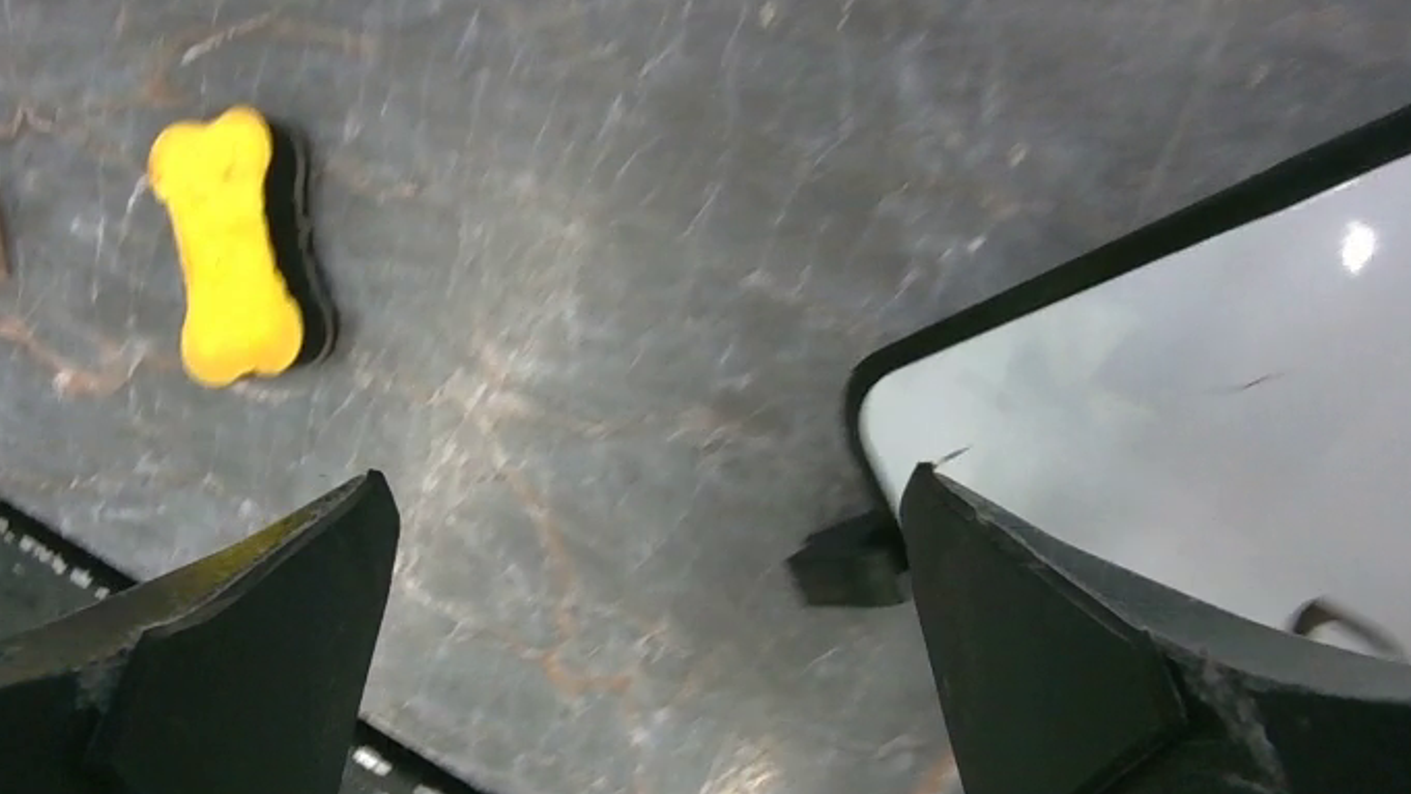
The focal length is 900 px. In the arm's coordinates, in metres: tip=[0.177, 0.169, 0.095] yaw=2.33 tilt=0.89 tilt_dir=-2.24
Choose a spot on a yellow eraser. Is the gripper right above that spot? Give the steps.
Yellow eraser: at (208, 156)
Spot straight below the gripper: (714, 453)
Offset right in the image ≈ -0.135 m
Offset up in the image ≈ 0.081 m
Image right, in the arm's axes = (cos(yaw), sin(yaw)) = (cos(2.33), sin(2.33)) = (-0.688, 0.725)
Image up, in the arm's axes = (-sin(yaw), cos(yaw)) = (-0.725, -0.688)
Move = offset right × image right + offset up × image up = -0.135 × (-0.688, 0.725) + 0.081 × (-0.725, -0.688) = (0.034, -0.154) m
Goal = tip + move = (0.177, 0.169) + (0.034, -0.154) = (0.211, 0.015) m
Length of the move = √(0.034² + (-0.154)²) = 0.158 m
Lined up (within 0.02 m)? 0.158 ≥ 0.02, so no
